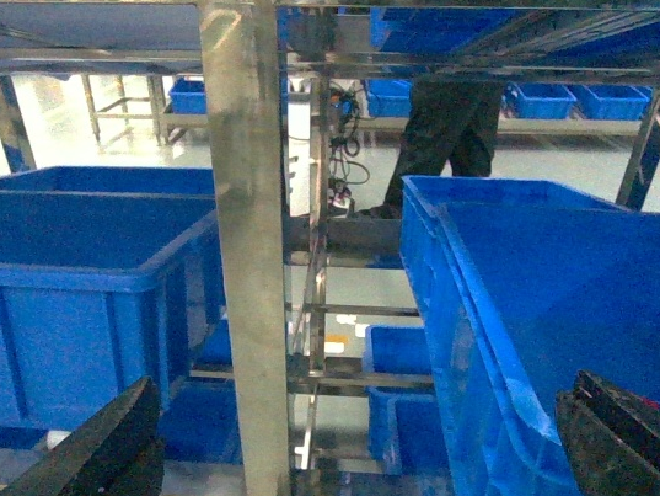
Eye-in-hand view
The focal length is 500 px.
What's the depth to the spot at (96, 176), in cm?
Approximately 108.8 centimeters
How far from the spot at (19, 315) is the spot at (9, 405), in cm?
Approximately 10.2 centimeters
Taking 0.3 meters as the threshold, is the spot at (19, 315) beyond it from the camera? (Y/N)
Y
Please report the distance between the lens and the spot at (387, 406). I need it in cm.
Approximately 91.9 centimeters
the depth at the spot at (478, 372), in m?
Approximately 0.365 meters
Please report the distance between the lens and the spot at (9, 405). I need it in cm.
Approximately 46.6 centimeters
